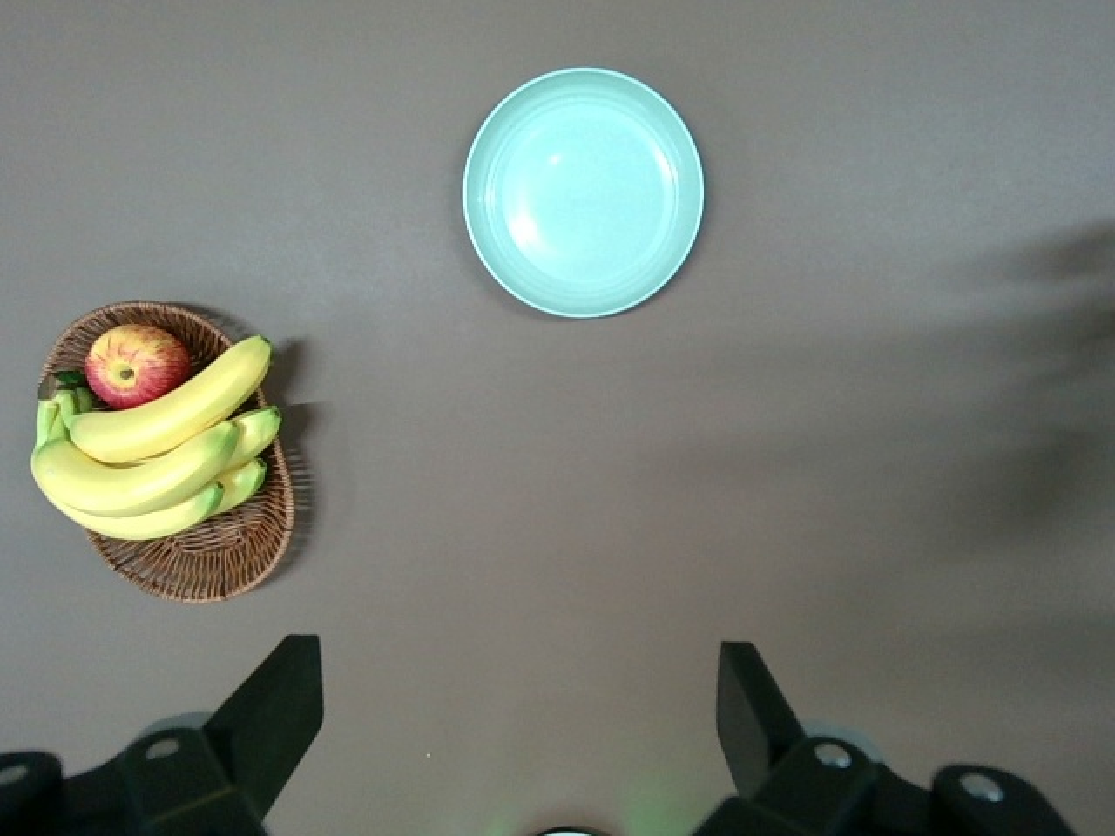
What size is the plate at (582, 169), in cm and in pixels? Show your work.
Actual size ≈ 19.7 cm
Opposite edges: (583, 68), (583, 316)
Size in the image = 316 - 68 = 248 px
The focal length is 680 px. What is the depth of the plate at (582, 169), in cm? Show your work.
Depth = focal length × actual size / size in the image = 680 × 19.7 / 248 = 54.0 cm
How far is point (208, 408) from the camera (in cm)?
53.9
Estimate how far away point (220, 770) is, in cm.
10.6
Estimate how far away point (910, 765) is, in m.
0.68
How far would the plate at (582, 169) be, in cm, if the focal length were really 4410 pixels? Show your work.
Depth = focal length × actual size / size in the image = 4410 × 19.7 / 248 = 350.3 cm
